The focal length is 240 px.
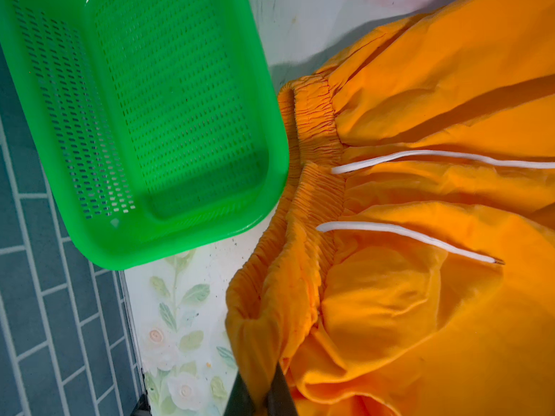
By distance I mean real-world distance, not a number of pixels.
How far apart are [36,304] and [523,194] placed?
551 mm

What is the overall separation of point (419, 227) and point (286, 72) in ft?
0.695

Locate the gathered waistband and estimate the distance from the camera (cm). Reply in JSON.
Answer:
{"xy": [313, 151], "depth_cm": 25.7}

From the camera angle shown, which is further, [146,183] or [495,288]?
[146,183]

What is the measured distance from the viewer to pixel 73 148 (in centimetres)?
28.0

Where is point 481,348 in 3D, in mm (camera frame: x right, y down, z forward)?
(192, 125, 234)

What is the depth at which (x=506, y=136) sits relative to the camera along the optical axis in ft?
0.773

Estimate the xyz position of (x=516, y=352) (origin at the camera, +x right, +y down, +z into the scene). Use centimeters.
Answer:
(21.8, 12.4, 23.0)

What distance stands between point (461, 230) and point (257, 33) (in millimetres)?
234

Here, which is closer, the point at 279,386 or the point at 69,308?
the point at 279,386

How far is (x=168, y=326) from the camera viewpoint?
0.354 meters

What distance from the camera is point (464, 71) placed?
0.816 feet

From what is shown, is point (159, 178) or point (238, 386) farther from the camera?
point (159, 178)

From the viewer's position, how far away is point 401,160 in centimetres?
24.1

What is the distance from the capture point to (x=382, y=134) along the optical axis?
25.3 centimetres

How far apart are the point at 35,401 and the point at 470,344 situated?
51.0cm

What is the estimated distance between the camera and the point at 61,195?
0.248 meters

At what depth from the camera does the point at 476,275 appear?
224mm
